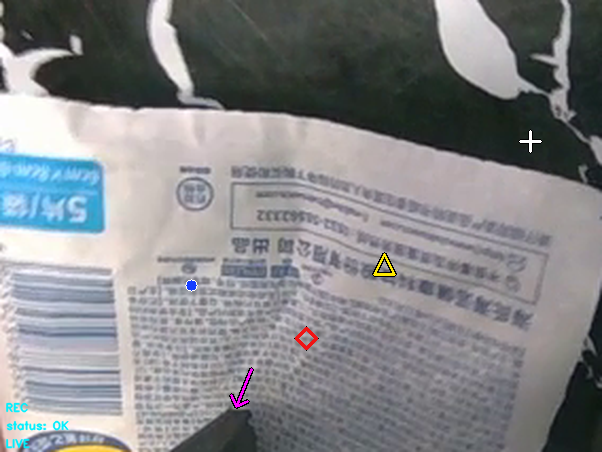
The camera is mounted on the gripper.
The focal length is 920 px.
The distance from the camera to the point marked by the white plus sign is 0.129 m.
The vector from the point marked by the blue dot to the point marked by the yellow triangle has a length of 0.029 m.
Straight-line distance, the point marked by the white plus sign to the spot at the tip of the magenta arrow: 0.060 m.
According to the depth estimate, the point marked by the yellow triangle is 0.128 m from the camera.
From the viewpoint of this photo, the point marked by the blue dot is 0.137 m away.
